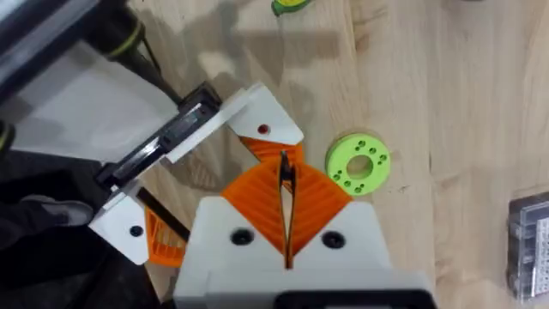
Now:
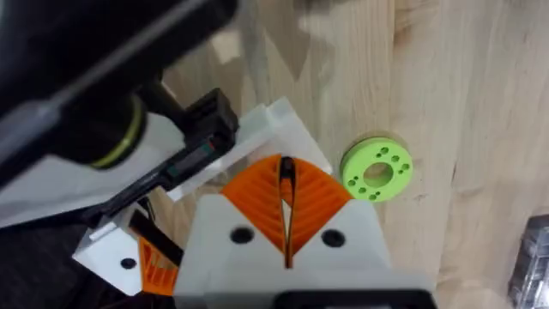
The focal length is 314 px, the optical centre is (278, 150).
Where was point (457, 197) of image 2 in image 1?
[438, 186]
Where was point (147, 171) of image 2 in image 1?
[148, 135]
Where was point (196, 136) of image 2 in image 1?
[187, 105]
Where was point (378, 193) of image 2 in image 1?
[362, 185]
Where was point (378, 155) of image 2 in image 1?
[357, 148]
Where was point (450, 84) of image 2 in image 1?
[411, 81]
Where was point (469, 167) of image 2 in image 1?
[443, 156]
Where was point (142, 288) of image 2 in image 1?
[149, 257]
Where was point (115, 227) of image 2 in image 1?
[124, 195]
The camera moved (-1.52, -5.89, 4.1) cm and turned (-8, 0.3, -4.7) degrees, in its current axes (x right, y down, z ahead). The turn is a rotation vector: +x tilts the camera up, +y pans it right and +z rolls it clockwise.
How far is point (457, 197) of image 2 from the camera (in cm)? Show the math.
Match in image 1: (438, 186)
Lens distortion: small
Without the rotation = (438, 186) rotated by (8, -0.3, 4.7) degrees = (433, 155)
Disparity in y = 155 − 197 = -42 px
Pixels from centre = 155 − 150 = 5 px
Depth = (focal length × move down − pixels from centre × move ahead) ÷ disparity = (314 × (-5.89) − 5 × 4.1) ÷ (-42) = (-1849.46 − 20.5) ÷ (-42) = -1869.96 ÷ (-42) = 44.5 cm
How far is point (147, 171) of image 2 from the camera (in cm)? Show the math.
Match in image 1: (148, 135)
Lens distortion: small
Without the rotation = (148, 135) rotated by (8, -0.3, 4.7) degrees = (147, 79)
Disparity in y = 79 − 171 = -92 px
Pixels from centre = 79 − 150 = -71 px
Depth = (focal length × move down − pixels from centre × move ahead) ÷ disparity = (314 × (-5.89) − (-71) × 4.1) ÷ (-92) = (-1849.46 − (-291.1)) ÷ (-92) = -1558.36 ÷ (-92) = 16.9 cm
